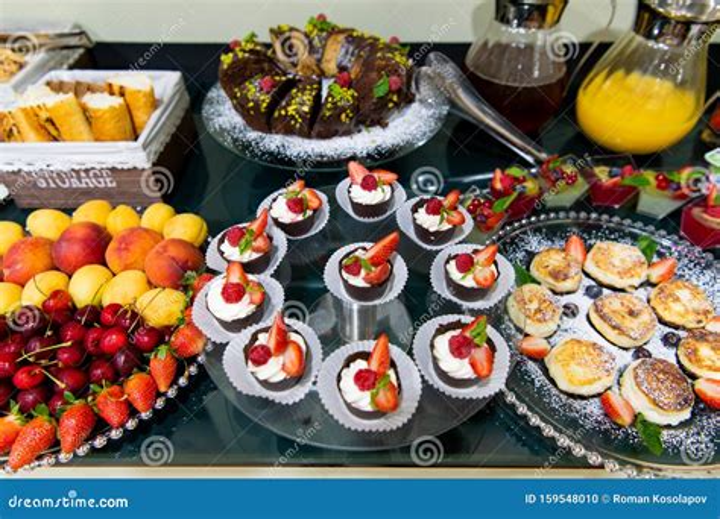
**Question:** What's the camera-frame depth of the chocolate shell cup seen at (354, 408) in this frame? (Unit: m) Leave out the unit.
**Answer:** 0.538

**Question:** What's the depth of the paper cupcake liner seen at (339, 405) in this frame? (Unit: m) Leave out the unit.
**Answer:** 0.549

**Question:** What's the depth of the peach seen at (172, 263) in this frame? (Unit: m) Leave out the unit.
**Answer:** 0.638

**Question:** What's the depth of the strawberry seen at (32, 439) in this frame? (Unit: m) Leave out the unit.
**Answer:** 0.536

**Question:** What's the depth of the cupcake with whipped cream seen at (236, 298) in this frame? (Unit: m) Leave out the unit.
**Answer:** 0.583

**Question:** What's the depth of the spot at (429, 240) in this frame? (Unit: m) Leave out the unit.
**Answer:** 0.681

